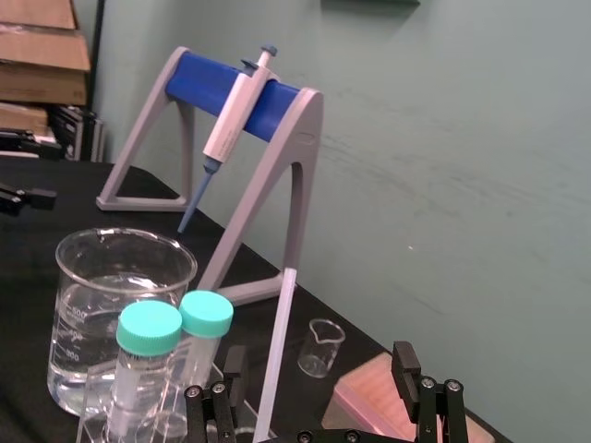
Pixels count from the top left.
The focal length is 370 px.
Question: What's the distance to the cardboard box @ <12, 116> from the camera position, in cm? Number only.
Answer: 145.0

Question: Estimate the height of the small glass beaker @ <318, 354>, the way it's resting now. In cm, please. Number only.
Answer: 5.1

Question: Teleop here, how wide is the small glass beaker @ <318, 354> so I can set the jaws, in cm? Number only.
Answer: 3.5

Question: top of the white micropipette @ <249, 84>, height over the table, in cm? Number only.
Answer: 27.6

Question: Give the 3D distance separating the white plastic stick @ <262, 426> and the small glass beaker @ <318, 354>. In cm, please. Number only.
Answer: 20.7

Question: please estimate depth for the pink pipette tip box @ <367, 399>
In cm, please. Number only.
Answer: 30.3

